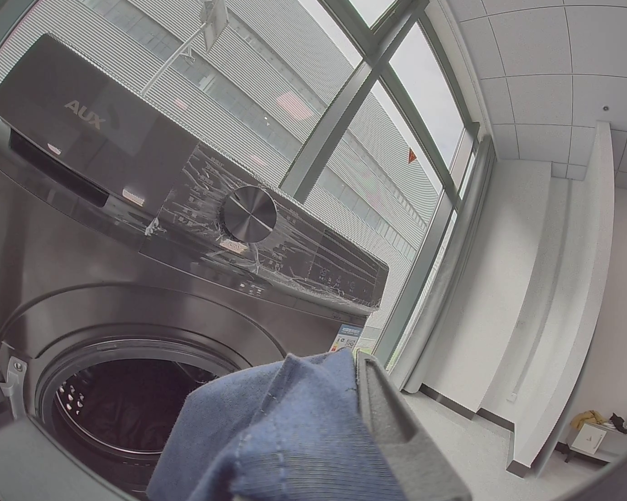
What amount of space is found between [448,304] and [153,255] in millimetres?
2340

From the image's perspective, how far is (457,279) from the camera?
2.014 m

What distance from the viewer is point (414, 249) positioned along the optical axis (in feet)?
6.580

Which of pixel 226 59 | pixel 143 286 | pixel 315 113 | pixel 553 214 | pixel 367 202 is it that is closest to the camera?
pixel 143 286

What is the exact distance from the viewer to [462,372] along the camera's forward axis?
1886 mm

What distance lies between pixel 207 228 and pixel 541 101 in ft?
9.003

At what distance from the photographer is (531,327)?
171.4 cm

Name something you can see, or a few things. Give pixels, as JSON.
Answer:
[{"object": "bunched shirt", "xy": [294, 446]}, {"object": "drum", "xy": [122, 409]}]

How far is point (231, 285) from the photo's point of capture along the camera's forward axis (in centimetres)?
25.7

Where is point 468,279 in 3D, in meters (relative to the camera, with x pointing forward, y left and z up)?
(2.125, -1.592, -0.330)

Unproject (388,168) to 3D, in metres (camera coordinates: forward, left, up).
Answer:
(1.511, -0.512, 0.571)

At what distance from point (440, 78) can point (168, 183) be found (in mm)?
2357

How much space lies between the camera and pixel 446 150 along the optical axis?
1.926 metres

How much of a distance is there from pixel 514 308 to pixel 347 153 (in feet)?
6.963

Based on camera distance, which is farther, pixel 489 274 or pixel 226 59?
pixel 489 274

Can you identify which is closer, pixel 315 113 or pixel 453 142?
pixel 315 113

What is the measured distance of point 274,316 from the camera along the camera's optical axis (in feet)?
0.993

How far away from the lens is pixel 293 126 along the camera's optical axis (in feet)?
3.467
